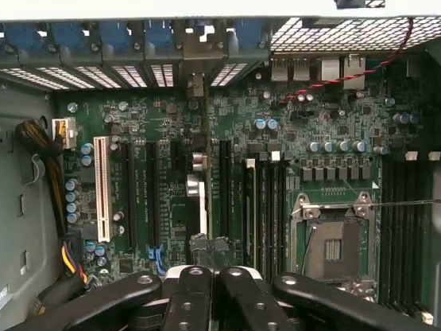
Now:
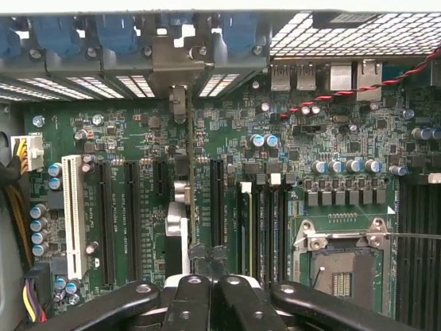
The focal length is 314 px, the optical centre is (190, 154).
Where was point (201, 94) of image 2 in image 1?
[212, 83]
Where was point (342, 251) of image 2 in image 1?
[332, 220]
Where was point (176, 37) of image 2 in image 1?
[200, 34]
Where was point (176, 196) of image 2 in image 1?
[194, 165]
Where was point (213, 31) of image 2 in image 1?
[227, 30]
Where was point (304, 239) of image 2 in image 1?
[300, 209]
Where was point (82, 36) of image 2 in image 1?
[130, 33]
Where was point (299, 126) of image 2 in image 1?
[295, 112]
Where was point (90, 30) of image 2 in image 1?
[135, 29]
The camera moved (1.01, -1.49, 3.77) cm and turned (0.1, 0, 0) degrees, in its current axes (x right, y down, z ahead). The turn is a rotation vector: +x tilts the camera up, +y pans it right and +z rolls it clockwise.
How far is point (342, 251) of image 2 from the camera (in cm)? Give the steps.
In image 1: (332, 220)
Lens distortion: small
Without the rotation = (332, 220) rotated by (-0.1, 0, 0) degrees = (332, 221)
Disparity in y = 221 - 251 = -30 px
Pixels from centre = 221 - 154 = 67 px
Depth = (focal length * move down - pixels from centre * move ahead) / disparity = (314 * (-1.49) - 67 * 3.77) / (-30) = (-467.86 - 252.59) / (-30) = -720.45 / (-30) = 24.0 cm
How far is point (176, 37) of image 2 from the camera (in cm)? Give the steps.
In image 1: (200, 34)
Lens distortion: small
Without the rotation = (200, 34) rotated by (-0.1, 0, 0) degrees = (200, 35)
Disparity in x = 200 - 176 = 24 px
Pixels from centre = 200 - 190 = 10 px
Depth = (focal length * move right - pixels from centre * move ahead) / disparity = (314 * 1.01 - 10 * 3.77) / 24 = (317.14 - 37.7) / 24 = 279.44 / 24 = 11.6 cm
